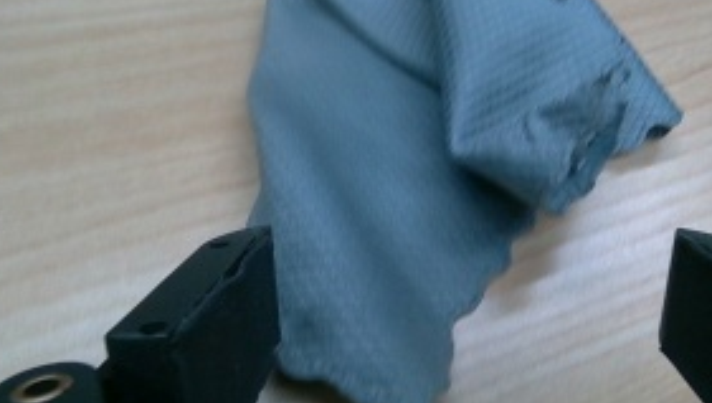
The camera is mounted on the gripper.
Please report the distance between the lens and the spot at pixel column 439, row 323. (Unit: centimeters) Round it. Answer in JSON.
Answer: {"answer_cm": 12}
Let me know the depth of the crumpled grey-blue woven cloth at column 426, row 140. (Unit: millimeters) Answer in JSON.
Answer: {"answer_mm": 156}
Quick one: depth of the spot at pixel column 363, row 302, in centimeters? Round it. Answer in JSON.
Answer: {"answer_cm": 11}
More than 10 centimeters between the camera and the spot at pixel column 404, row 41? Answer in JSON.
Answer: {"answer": true}
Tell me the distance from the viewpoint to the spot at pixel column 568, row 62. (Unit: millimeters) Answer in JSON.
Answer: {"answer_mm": 132}
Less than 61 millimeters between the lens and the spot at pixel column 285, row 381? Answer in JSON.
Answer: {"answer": false}
